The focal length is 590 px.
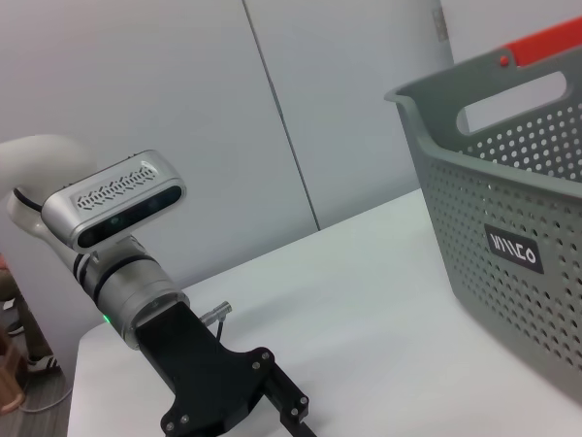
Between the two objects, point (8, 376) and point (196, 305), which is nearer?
point (196, 305)

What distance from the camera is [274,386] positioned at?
422mm

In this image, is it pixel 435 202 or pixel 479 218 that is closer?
pixel 479 218

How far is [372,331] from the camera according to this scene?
1.763 ft

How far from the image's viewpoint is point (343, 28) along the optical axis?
2.664 ft

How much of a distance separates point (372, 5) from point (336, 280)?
39.6 centimetres

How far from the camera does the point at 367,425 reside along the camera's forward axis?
0.423m

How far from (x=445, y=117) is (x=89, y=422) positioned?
1.425ft

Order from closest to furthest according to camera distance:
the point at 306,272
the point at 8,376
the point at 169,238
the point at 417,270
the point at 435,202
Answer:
the point at 435,202, the point at 417,270, the point at 306,272, the point at 169,238, the point at 8,376

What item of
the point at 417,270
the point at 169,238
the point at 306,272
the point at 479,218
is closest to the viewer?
the point at 479,218

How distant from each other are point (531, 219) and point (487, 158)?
0.230 m

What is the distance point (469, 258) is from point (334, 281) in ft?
0.791

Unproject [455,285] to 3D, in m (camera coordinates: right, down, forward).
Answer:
(0.141, 0.058, 0.508)

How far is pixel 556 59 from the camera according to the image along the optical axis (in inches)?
21.11

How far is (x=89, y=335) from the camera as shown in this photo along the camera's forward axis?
0.776 metres

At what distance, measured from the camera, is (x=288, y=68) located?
2.651 feet

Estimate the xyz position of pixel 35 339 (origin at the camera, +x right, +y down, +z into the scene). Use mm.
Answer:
(-1233, 583, 2859)

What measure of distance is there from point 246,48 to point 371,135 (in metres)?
0.219

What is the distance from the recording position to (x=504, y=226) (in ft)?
1.199

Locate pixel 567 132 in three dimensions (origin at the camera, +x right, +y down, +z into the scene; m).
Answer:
(0.260, -0.081, 0.558)

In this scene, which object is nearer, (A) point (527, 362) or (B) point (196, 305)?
(A) point (527, 362)

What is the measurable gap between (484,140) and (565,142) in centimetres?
8.1

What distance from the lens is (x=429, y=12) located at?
32.64 inches
